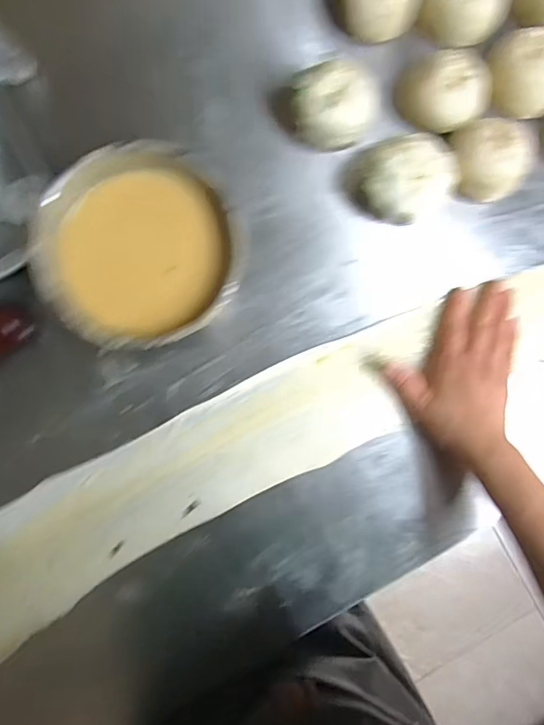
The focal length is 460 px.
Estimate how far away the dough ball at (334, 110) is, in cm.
44.3
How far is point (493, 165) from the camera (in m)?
0.429
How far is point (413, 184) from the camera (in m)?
0.417
